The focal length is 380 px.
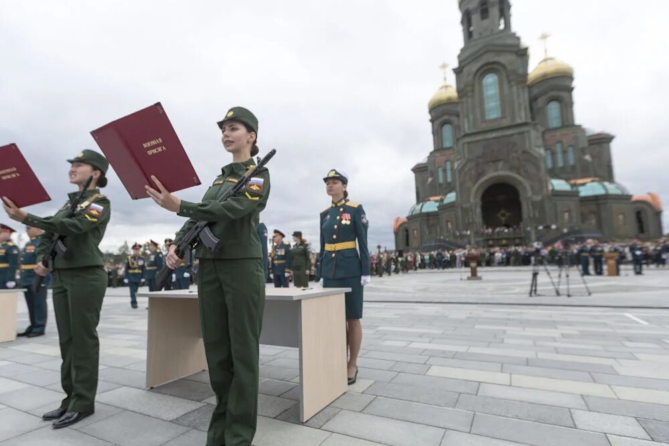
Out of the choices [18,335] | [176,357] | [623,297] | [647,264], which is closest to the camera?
[176,357]

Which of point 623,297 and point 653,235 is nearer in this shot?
point 623,297

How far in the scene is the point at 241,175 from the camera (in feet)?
8.62

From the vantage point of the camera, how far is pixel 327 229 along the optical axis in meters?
4.32

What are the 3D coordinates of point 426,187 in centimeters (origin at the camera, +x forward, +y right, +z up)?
(6128, 1448, 554)

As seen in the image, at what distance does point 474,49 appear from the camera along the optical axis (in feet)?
169

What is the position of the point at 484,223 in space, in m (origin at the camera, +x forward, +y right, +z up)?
(55.25, 21.23, -0.17)

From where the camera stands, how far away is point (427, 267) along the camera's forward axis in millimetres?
41604

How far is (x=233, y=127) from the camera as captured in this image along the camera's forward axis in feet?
8.65

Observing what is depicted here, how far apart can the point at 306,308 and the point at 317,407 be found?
88cm

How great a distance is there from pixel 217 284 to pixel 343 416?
1.54m

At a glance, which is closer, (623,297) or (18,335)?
(18,335)

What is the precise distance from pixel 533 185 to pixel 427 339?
45.1 metres

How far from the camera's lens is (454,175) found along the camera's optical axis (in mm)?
52492

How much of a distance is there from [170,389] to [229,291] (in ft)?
6.99

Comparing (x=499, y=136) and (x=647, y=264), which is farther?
(x=499, y=136)

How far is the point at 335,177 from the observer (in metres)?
4.31

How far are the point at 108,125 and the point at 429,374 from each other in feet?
12.4

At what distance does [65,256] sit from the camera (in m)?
3.11

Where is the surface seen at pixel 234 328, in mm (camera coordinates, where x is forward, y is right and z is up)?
(2388, -644, -677)

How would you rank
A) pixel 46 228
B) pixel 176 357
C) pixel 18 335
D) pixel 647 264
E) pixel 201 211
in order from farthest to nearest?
pixel 647 264 → pixel 18 335 → pixel 176 357 → pixel 46 228 → pixel 201 211

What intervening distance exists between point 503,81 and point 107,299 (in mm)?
49785

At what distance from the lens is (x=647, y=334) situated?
617cm
